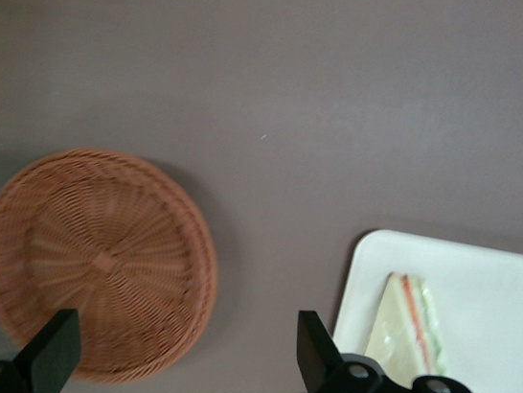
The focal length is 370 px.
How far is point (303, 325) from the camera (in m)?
0.134
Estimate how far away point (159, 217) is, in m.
0.466
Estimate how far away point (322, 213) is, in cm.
46.6
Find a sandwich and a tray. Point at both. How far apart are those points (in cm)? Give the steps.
Sandwich: at (410, 329), depth ≈ 47.8 cm
Tray: at (476, 276), depth ≈ 46.3 cm
Difference across the image ≈ 10.4 cm
Depth difference = 47.8 − 46.3 = 1.5 cm
Total distance = √(difference across the image² + depth difference²) = √(10.4² + 1.5²) = 10.5 cm
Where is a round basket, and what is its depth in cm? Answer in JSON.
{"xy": [99, 262], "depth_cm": 48.0}
